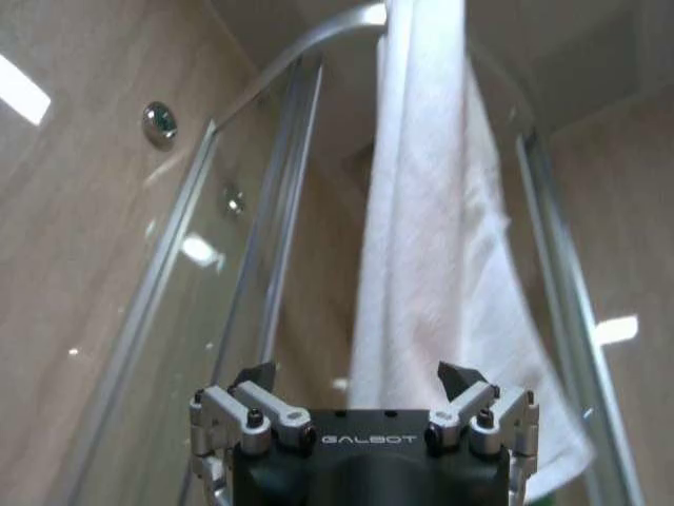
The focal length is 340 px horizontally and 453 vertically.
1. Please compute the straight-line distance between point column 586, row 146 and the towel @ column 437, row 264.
124.9cm
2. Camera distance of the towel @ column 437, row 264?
38.6cm
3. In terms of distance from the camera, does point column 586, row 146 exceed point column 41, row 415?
yes
